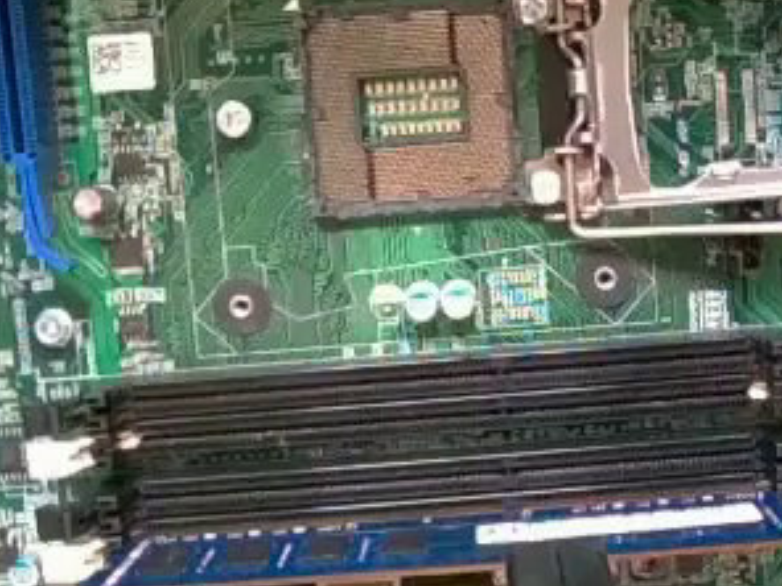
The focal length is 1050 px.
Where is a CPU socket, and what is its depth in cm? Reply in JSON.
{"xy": [408, 109], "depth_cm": 21.1}
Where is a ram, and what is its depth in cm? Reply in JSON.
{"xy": [455, 545], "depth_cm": 19.4}
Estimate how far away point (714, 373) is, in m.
0.212
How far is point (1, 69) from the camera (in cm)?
19.9
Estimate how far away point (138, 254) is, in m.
0.213
